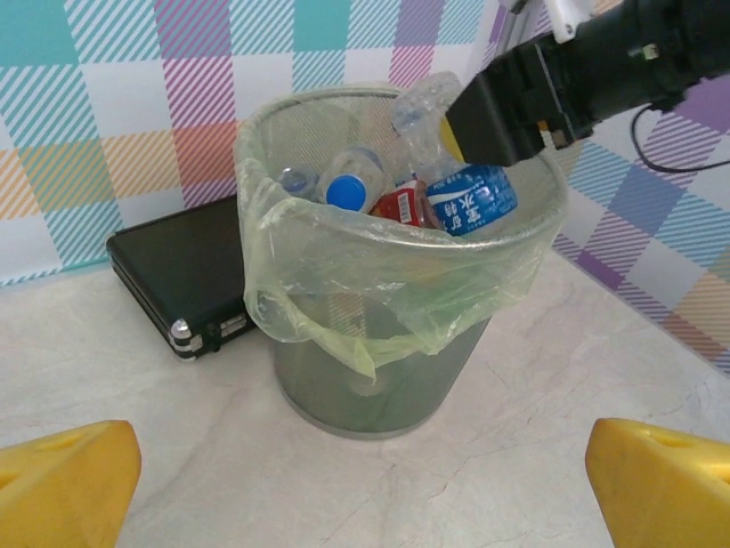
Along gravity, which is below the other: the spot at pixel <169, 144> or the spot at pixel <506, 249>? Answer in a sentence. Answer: The spot at pixel <169, 144> is lower.
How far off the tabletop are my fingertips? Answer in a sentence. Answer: The tips are 35.3 centimeters up.
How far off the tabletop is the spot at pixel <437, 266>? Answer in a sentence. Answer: It's 26.8 centimeters up.
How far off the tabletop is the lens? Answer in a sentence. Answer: The camera is at 44.0 centimeters.
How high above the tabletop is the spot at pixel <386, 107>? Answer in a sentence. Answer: It's 27.0 centimeters up.
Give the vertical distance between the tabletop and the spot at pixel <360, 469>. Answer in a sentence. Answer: It's 0.0 centimeters up.
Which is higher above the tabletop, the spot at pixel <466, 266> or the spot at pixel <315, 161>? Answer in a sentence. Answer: It's the spot at pixel <466, 266>.
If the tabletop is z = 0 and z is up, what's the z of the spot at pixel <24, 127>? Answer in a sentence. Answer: Its height is 18.9 centimeters.
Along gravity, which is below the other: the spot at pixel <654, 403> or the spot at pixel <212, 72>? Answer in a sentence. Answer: The spot at pixel <654, 403> is lower.
